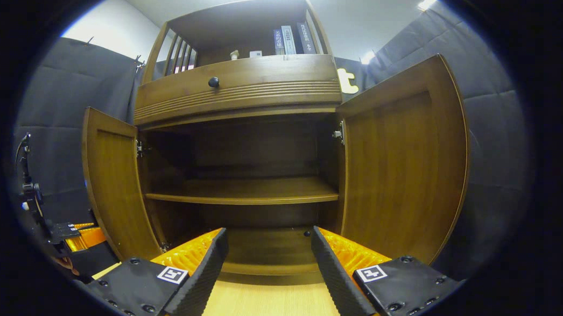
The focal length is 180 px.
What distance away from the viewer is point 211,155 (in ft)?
2.617

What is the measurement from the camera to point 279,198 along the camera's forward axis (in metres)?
0.418

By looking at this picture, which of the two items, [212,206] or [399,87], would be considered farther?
[212,206]

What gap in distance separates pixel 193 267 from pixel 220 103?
367mm

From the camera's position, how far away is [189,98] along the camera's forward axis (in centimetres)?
35.5

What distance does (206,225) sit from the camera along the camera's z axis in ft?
2.588

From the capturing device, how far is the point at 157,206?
0.477 m

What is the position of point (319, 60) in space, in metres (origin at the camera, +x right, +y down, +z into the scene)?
(0.098, -0.270, 0.351)

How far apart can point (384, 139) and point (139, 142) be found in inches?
24.75

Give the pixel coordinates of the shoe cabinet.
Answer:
(241, 176)

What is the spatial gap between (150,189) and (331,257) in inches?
23.88

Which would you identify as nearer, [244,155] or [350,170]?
[350,170]

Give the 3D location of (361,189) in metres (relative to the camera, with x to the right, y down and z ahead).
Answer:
(0.149, 0.067, 0.290)

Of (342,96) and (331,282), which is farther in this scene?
(342,96)

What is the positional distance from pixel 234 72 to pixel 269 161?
0.536 metres

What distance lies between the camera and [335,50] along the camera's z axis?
108.4 centimetres

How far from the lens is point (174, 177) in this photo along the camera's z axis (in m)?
0.623

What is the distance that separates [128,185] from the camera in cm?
34.7
